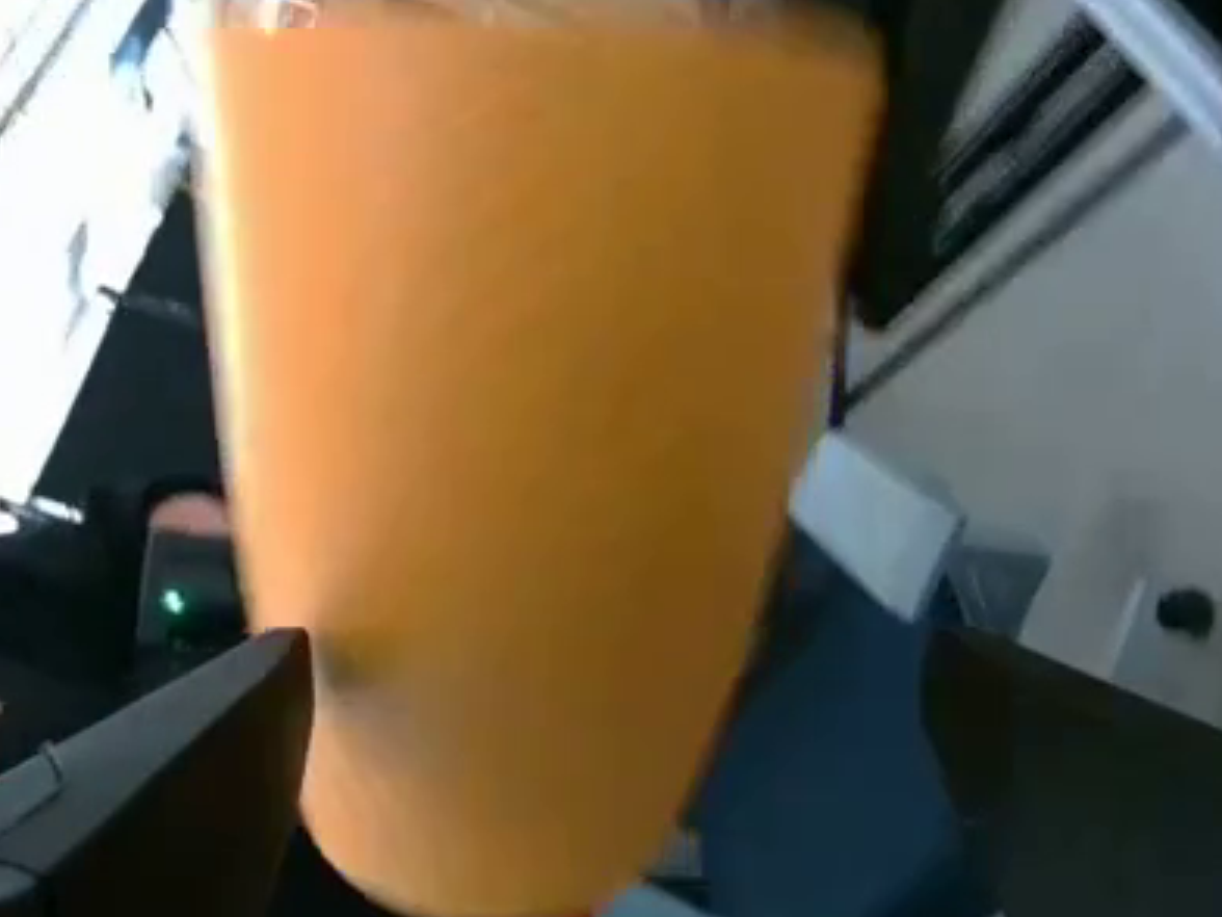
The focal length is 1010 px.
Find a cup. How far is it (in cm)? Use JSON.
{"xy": [500, 397], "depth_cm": 9.6}
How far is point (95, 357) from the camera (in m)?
2.27
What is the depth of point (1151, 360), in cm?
153.7
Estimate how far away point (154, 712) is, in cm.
8.2
